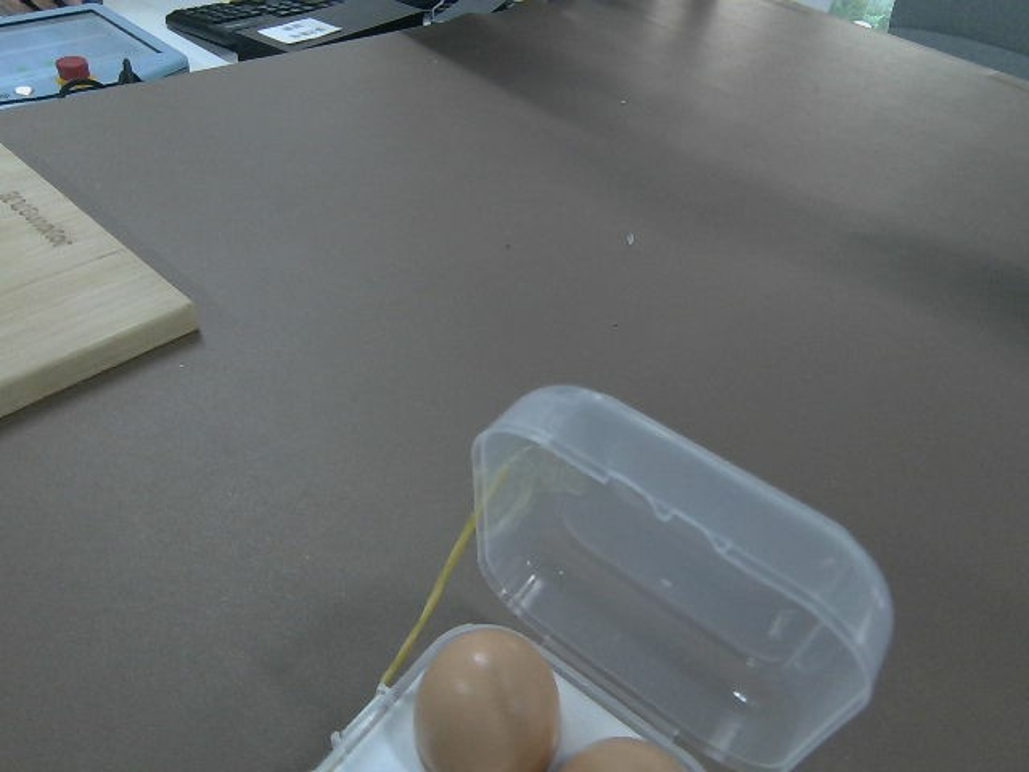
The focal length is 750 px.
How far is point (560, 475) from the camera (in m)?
0.22
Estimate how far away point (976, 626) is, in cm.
30.5
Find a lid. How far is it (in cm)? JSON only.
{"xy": [724, 618], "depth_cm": 21.4}
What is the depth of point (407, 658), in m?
0.27
